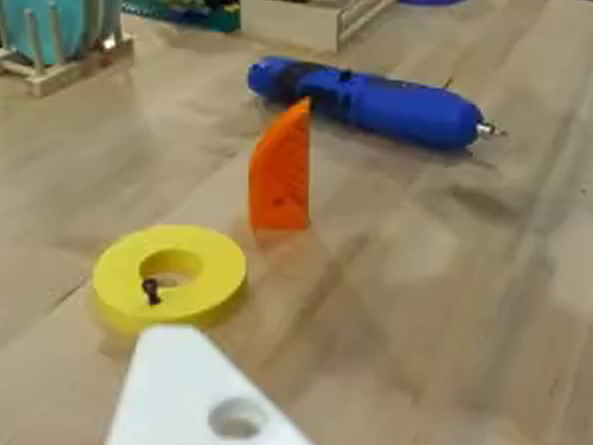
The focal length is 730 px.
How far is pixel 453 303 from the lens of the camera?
430 mm

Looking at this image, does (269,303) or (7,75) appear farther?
(7,75)

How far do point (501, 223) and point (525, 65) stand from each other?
29.1 centimetres

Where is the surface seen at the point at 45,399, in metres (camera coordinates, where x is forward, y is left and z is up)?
(0.370, 0.125, -0.089)

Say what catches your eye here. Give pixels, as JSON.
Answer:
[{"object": "yellow ring", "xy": [171, 275]}]

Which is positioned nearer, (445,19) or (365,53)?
(365,53)

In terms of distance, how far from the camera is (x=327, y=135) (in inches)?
23.73

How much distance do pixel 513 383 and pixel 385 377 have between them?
6.8cm

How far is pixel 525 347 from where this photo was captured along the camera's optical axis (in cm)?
40.0

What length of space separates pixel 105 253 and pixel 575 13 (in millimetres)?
669

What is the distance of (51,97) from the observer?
2.147ft

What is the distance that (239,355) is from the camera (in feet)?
1.294

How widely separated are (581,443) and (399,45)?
51.5 centimetres

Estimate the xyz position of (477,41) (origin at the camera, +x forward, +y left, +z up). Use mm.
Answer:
(782, -196, 195)

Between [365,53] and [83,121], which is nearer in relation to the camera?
[83,121]

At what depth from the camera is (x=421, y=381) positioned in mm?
379

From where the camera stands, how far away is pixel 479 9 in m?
0.862

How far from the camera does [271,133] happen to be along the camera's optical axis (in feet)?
1.509
